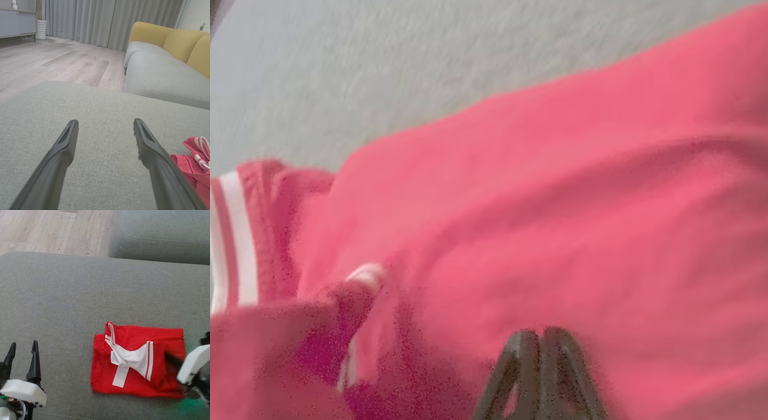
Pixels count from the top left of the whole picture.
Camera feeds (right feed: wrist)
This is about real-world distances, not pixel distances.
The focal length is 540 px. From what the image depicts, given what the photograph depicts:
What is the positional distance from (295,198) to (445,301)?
8.7cm

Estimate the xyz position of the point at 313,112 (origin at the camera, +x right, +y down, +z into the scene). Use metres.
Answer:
(-0.088, -0.047, 0.291)

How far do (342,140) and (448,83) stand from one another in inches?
2.70

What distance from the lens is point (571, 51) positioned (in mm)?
174

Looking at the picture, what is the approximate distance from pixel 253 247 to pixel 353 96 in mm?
104

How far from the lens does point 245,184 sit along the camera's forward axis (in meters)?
0.192

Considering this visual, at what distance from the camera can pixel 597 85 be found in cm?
13.2

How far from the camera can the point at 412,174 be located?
0.162 m

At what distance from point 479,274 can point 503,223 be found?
13 mm

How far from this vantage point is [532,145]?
0.140 meters

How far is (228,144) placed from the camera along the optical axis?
0.369 metres

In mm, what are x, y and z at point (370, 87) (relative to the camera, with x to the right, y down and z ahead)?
(-52, -53, 257)

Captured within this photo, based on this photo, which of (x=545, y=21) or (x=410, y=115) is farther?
(x=410, y=115)

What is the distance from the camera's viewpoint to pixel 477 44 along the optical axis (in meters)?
0.211

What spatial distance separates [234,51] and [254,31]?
3.4 centimetres

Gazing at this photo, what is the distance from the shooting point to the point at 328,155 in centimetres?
26.2

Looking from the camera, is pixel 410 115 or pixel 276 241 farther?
pixel 410 115

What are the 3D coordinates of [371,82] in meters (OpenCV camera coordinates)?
(-0.052, -0.056, 0.259)

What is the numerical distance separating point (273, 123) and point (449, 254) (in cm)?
22.6

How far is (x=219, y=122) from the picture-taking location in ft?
1.341
